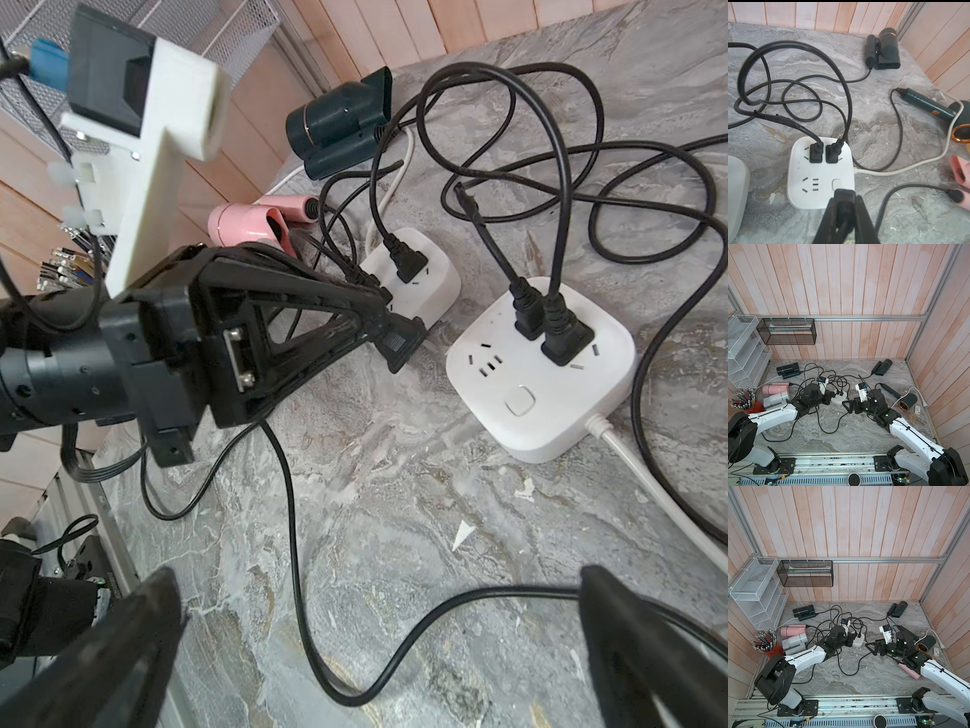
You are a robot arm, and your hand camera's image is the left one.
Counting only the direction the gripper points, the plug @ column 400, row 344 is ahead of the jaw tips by 5.2in.
